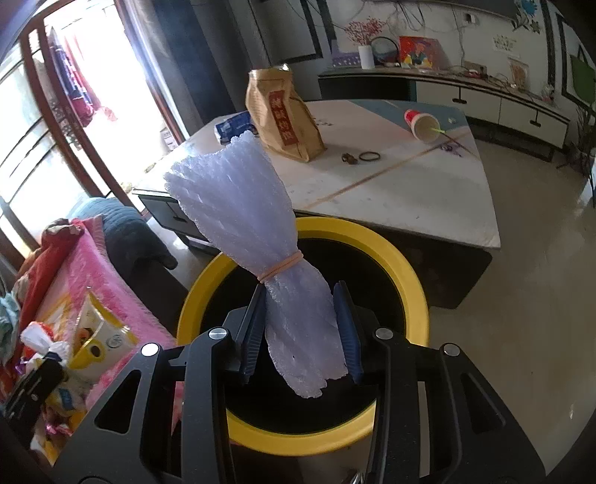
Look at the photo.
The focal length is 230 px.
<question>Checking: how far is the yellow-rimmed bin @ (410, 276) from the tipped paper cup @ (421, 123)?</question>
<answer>About 47.0 cm.</answer>
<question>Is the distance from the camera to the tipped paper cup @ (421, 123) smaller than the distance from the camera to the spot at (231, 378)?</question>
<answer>No.</answer>
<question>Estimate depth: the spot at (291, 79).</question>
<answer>About 43.0 cm.</answer>
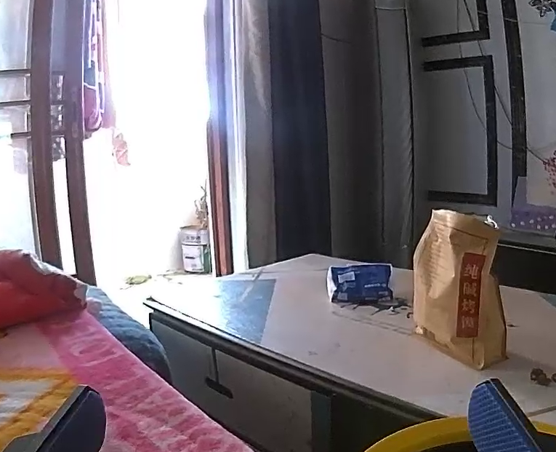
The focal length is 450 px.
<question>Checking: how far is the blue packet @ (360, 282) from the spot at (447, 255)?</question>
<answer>About 37.7 cm.</answer>
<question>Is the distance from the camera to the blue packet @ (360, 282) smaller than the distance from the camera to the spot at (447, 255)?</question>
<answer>No.</answer>
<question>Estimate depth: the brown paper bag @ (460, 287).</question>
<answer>About 68.8 cm.</answer>
